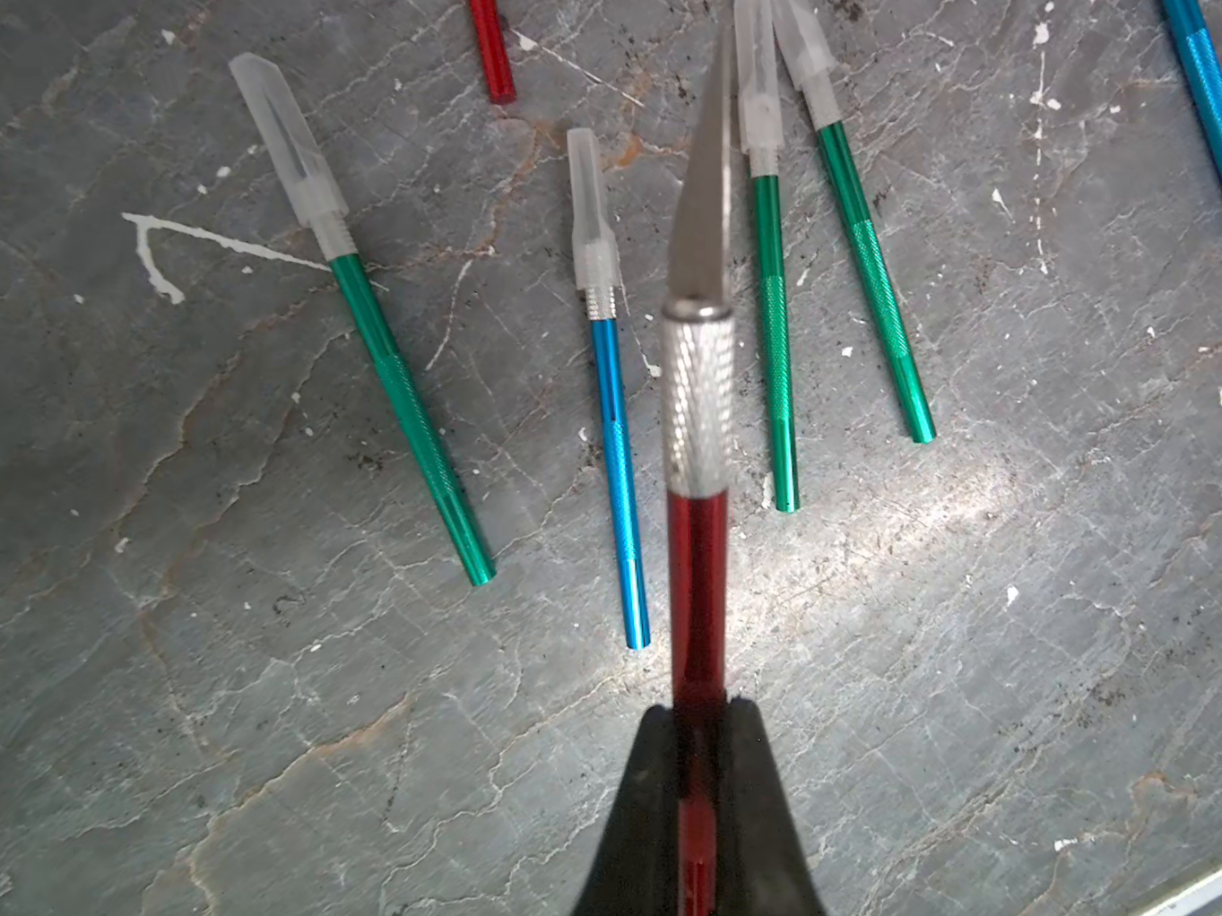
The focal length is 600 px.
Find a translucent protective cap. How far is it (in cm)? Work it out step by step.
Location: (299, 163)
Edges: (248, 52), (323, 214)
Size in pixels = √((323 − 248)² + (214 − 52)²) = 179 px
Actual size ≈ 4.6 cm
Depth = focal length × actual size / size in pixels = 600 × 4.6 / 179 = 15.4 cm
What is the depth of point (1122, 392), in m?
0.202
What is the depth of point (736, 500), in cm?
19.0
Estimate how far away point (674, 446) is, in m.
0.069
